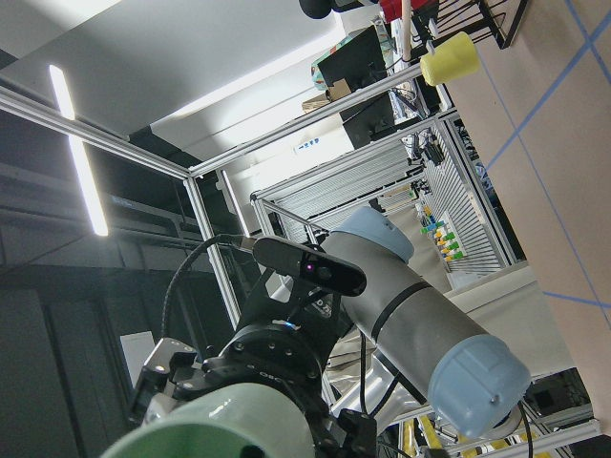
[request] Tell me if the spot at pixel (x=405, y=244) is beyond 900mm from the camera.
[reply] No
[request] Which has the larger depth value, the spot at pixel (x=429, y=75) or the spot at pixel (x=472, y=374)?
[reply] The spot at pixel (x=429, y=75)
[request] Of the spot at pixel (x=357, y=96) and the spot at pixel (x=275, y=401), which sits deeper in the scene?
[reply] The spot at pixel (x=357, y=96)
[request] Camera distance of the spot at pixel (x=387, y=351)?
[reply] 405mm
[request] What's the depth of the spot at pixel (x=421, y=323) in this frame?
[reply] 384mm
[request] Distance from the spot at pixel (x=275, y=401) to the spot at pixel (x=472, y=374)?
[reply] 226mm
